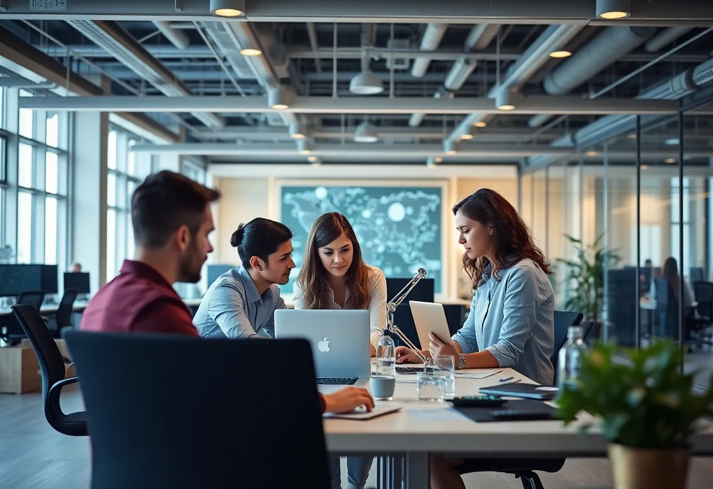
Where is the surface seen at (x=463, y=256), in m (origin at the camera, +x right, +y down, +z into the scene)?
(0.48, 0.05, 3.47)

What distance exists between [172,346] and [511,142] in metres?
14.6

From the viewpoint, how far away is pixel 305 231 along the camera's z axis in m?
16.5

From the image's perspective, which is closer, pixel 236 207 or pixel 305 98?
pixel 305 98

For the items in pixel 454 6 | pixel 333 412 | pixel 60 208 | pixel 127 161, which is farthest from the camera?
pixel 127 161

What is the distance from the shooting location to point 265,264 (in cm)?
328

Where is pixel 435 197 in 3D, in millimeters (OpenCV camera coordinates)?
(1670, -991, 16478)

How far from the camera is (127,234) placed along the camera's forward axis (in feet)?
44.8

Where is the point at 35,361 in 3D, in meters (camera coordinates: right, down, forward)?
(-3.12, 1.14, 7.56)

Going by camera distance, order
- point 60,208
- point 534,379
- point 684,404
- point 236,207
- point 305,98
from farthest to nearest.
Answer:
1. point 236,207
2. point 60,208
3. point 305,98
4. point 534,379
5. point 684,404

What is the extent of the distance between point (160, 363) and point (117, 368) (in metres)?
0.10

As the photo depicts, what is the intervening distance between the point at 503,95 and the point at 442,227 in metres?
8.80

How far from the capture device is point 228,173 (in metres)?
16.3

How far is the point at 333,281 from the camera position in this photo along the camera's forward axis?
3.71m

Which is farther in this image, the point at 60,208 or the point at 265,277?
the point at 60,208

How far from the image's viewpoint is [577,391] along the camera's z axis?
1404 millimetres

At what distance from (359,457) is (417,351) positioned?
1.98ft

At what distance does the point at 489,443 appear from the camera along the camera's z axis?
1742mm

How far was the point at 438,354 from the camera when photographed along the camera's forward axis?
9.40 ft

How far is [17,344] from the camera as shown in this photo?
8540 millimetres

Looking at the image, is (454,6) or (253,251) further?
(454,6)

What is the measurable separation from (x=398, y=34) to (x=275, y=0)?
4.00 m

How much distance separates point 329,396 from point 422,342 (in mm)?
1266
